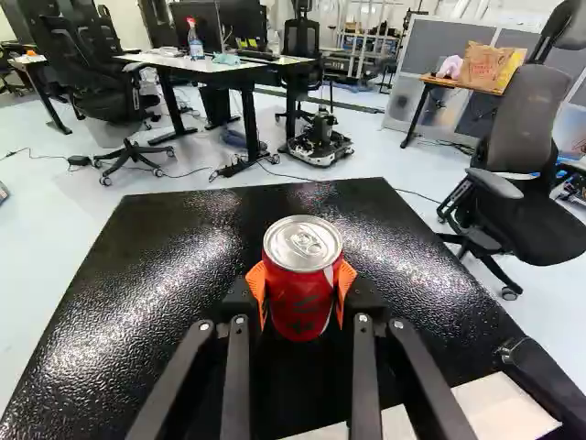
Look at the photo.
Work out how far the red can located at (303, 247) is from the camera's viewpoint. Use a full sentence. The red can located at (303, 247) is at a depth of 6.5 in.
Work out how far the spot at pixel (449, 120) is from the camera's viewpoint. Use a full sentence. The spot at pixel (449, 120) is at a depth of 106.9 in.
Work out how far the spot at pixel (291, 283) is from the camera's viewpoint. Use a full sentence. The spot at pixel (291, 283) is at a depth of 6.2 in.
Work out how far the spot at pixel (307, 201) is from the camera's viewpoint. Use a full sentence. The spot at pixel (307, 201) is at a depth of 14.6 in.
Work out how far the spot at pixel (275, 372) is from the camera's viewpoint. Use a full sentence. The spot at pixel (275, 372) is at a depth of 7.3 in.
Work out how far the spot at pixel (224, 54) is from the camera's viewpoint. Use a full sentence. The spot at pixel (224, 54) is at a depth of 64.5 in.
